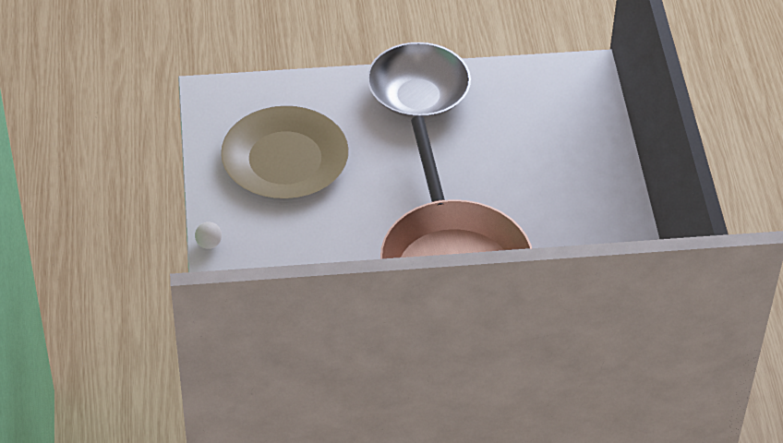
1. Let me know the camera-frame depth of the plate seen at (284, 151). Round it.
3.4m.
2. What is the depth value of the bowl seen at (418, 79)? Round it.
3.5m.
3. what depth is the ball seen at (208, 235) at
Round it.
3.2m.
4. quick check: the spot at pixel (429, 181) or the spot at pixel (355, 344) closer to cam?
The spot at pixel (355, 344).
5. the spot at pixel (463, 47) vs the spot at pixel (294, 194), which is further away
The spot at pixel (463, 47).
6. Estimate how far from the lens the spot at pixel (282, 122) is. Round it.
3.4m.
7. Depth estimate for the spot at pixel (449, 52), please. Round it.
3.5m.
